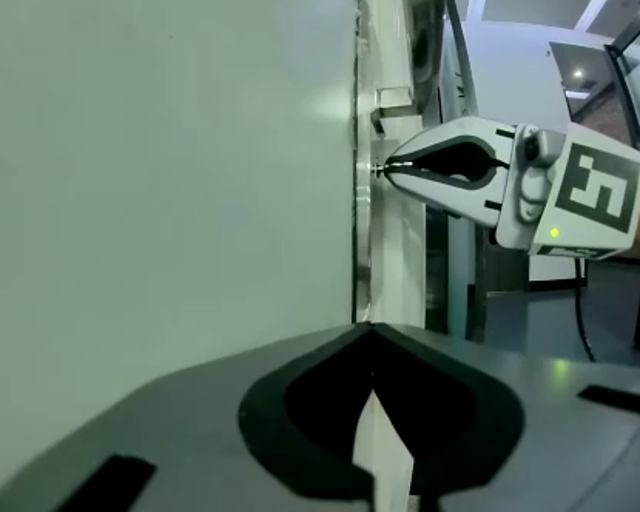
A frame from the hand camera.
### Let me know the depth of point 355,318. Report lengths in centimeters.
Roughly 19.0 centimeters.

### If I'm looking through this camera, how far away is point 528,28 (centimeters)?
Roughly 170.3 centimeters from the viewpoint.

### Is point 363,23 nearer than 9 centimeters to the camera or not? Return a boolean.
False

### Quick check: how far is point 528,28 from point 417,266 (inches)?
I'd say 203.8 inches.

